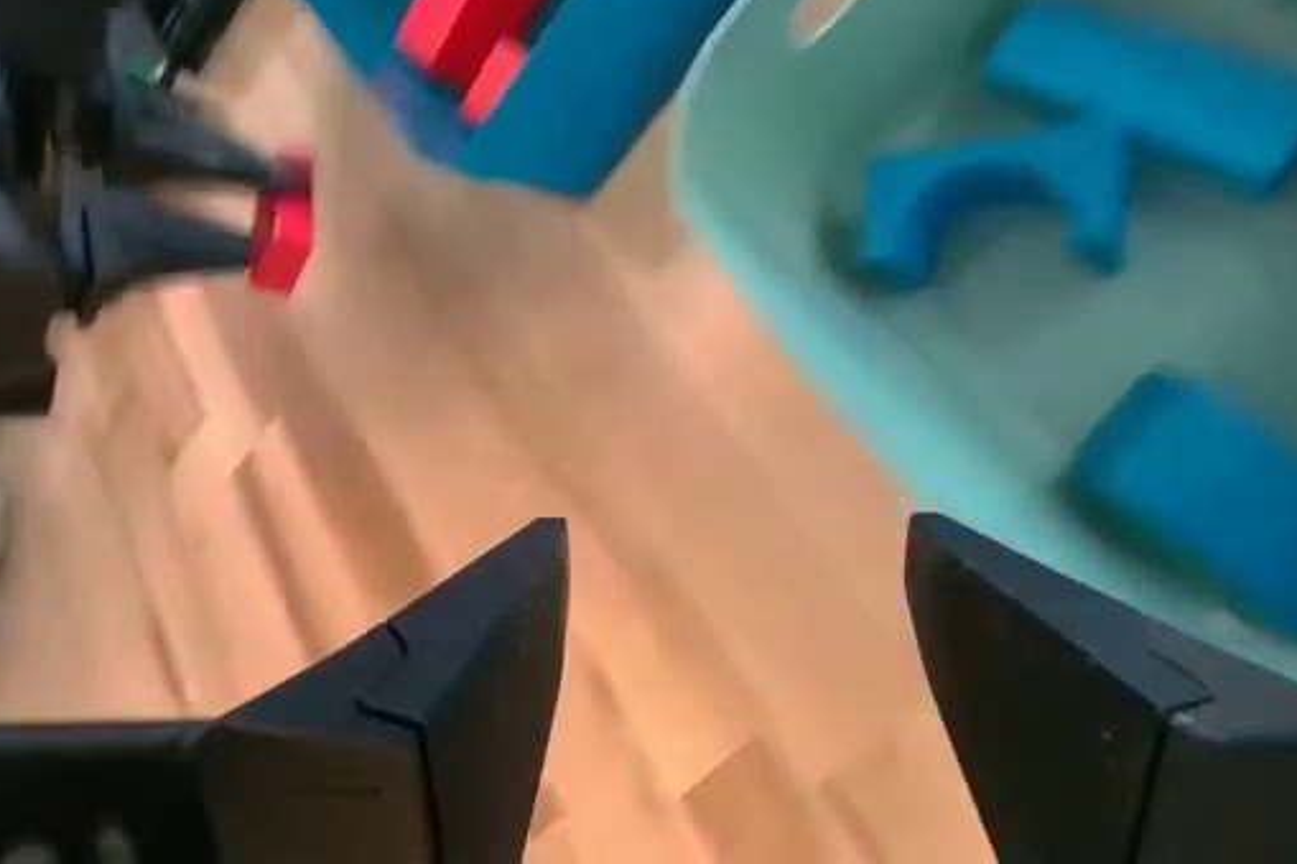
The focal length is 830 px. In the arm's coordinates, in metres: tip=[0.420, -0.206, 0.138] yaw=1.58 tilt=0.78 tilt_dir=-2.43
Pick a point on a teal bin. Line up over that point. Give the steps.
Teal bin: at (972, 370)
Where the gripper would land: (984, 567)
Gap right in the picture ≈ 0.002 m
Gap up in the picture ≈ 0.054 m
Picture right, in the arm's axes = (cos(yaw), sin(yaw)) = (cos(1.58), sin(1.58)) = (-0.009, 1.000)
Picture up, in the arm's axes = (-sin(yaw), cos(yaw)) = (-1.000, -0.009)
Move = gap right × picture right + gap up × picture up = 0.002 × (-0.009, 1.000) + 0.054 × (-1.000, -0.009) = (-0.054, 0.002) m
Goal = tip + move = (0.420, -0.206) + (-0.054, 0.002) = (0.366, -0.204) m
Distance to move = √((-0.054)² + 0.002²) = 0.054 m
Lined up already (within 0.02 m)? 0.054 ≥ 0.02, so no
